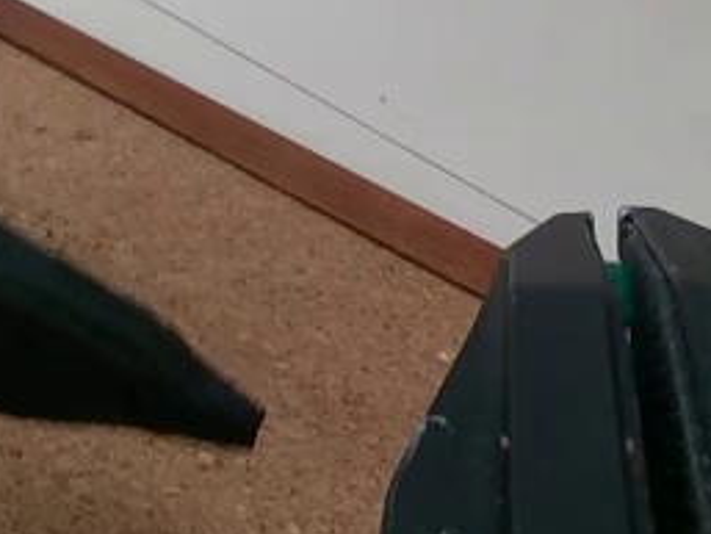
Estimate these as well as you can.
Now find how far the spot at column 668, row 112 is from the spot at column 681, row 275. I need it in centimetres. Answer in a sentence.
The segment joining the spot at column 681, row 275 and the spot at column 668, row 112 has a length of 30.6 cm.
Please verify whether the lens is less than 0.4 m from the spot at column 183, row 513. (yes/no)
yes
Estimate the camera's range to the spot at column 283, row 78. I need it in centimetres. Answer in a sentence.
The range from the camera to the spot at column 283, row 78 is 36.5 cm.
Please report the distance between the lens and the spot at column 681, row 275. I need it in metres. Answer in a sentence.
The depth of the spot at column 681, row 275 is 0.078 m.
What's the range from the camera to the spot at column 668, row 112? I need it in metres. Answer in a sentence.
From the lens, the spot at column 668, row 112 is about 0.367 m away.
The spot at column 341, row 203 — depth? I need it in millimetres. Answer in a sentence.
Seen from the camera, the spot at column 341, row 203 lies at a depth of 291 mm.
